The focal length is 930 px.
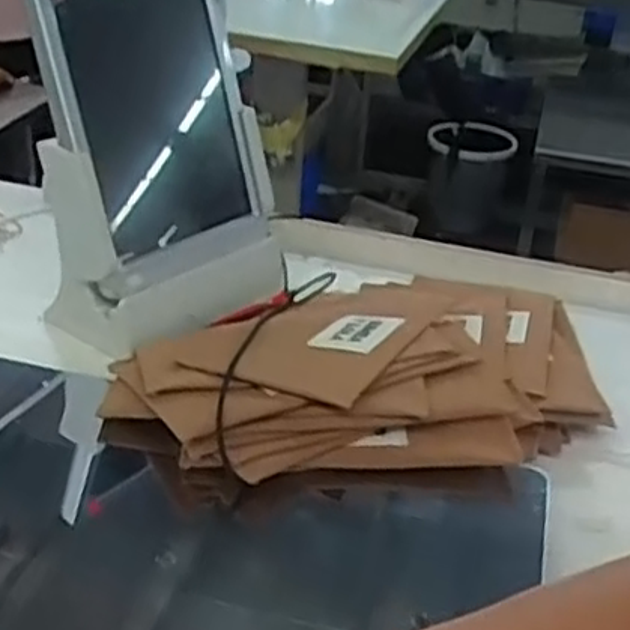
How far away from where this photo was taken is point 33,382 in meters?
0.56

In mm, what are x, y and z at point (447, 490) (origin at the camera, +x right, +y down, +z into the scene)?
(71, 94, 500)

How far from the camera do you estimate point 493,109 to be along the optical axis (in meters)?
2.81

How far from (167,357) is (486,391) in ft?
0.60

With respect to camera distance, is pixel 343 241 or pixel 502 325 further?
pixel 343 241

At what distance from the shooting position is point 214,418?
48.5 cm

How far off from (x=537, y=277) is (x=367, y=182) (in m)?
2.16

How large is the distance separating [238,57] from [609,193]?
1846mm

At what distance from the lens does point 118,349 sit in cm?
61.3

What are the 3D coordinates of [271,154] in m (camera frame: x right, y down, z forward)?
(-0.098, -0.363, 2.099)

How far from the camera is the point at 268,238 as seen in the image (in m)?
0.70

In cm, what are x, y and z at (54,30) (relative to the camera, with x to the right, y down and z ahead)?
(-15.4, -16.8, 55.3)

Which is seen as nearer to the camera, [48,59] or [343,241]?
[48,59]

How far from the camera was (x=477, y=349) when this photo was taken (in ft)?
1.84

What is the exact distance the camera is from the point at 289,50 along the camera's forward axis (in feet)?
5.75

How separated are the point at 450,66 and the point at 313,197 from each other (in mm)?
635

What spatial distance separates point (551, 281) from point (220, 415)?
0.34 meters

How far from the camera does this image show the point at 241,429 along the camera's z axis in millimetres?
488

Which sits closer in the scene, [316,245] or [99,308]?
[99,308]

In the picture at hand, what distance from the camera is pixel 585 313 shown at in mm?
703

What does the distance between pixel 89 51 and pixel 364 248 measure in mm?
281

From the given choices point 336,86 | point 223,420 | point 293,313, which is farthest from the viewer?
point 336,86

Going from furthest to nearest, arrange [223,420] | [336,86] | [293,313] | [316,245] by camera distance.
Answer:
1. [336,86]
2. [316,245]
3. [293,313]
4. [223,420]
